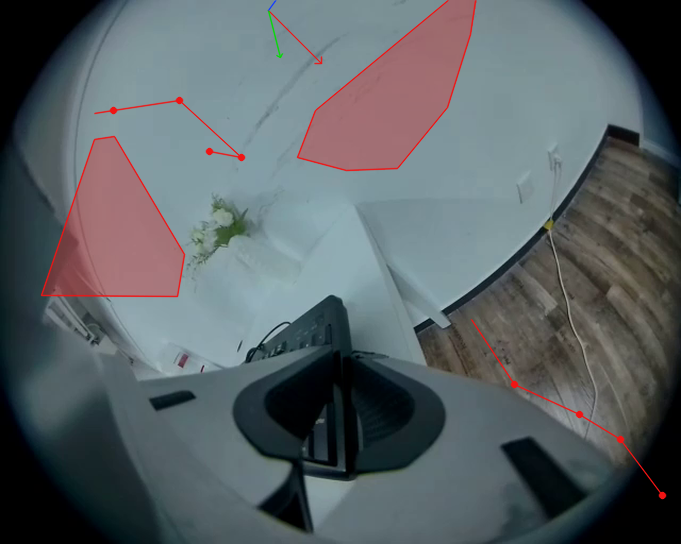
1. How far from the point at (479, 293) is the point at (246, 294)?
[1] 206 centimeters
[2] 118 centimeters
2
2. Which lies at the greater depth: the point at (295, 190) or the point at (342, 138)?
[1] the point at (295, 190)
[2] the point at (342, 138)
1
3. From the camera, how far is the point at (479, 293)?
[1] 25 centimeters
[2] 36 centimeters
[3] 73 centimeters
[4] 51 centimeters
3
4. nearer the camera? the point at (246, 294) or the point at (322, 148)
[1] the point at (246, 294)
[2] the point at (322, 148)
2
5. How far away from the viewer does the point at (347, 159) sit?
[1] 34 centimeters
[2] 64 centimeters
1
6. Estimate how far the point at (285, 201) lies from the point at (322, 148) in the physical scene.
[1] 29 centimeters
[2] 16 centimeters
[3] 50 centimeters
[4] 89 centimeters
2
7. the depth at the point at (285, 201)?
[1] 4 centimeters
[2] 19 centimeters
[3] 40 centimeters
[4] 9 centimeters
3
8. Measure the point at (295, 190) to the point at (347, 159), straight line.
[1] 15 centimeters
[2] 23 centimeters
1
